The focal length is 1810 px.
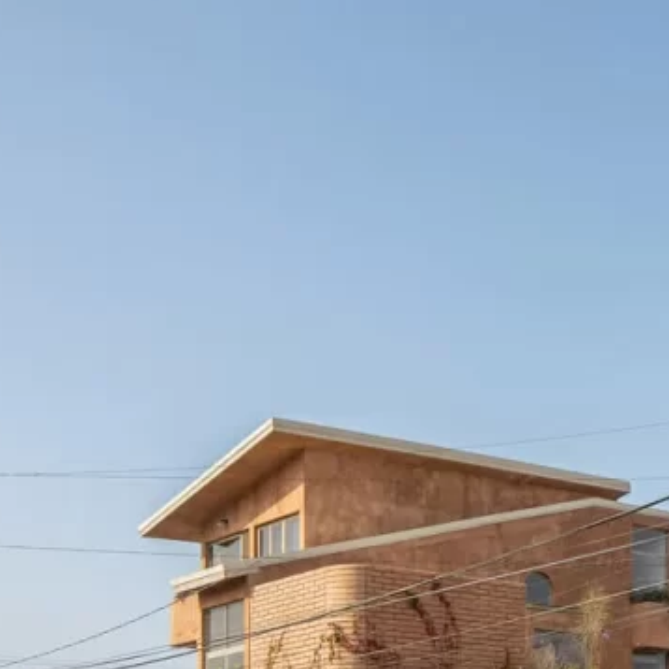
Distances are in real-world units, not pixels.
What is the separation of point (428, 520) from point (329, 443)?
10.7 ft

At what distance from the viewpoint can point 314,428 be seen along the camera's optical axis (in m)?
38.4

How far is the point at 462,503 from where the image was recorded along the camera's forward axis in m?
41.4

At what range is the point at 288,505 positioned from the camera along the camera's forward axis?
39832 millimetres

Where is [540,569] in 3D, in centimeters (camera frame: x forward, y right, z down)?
(3866, 436, 497)

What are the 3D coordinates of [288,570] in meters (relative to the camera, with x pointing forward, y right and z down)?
(38.57, -0.98, 5.04)

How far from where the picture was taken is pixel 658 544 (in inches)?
1620

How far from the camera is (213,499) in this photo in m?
44.1

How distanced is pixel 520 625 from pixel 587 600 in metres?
2.09

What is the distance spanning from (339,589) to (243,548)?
7937 mm

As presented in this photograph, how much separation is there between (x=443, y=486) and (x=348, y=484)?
2687mm

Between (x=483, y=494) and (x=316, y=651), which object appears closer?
(x=316, y=651)

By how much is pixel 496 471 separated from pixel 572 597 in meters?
3.96

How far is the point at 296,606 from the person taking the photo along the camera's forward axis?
36.6 m

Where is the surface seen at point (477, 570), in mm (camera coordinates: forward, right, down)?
(37334, 2919, 4850)

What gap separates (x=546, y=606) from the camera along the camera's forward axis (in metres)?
38.7

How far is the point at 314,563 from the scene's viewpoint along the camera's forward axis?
126 ft

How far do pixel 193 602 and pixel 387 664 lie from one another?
8047 millimetres

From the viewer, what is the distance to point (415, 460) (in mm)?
40586
